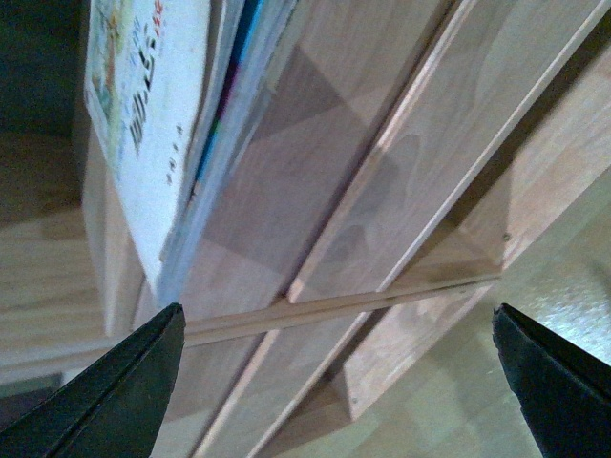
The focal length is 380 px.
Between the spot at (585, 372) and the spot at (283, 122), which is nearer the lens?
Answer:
the spot at (585, 372)
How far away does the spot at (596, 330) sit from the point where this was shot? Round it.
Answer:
59 centimetres
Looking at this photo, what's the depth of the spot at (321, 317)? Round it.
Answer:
46 centimetres
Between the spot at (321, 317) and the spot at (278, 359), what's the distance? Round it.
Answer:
9 centimetres
